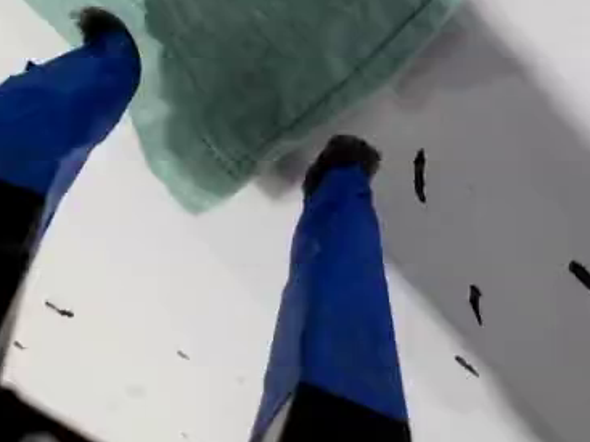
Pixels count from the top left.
Need to know if the surface at (415, 356) is further from the camera than the surface at (108, 352). Answer yes or no.
no
Give the depth of the surface at (97, 364) relative to the camera. Round it.
27 centimeters
Along the viewing direction, how far away is the surface at (132, 357)? Round it.
25 centimeters
The surface at (405, 291) is how far from the camera? Round it.
19 centimeters
Next, the distance between the surface at (415, 356) and the surface at (44, 306). Round it.
13 centimeters
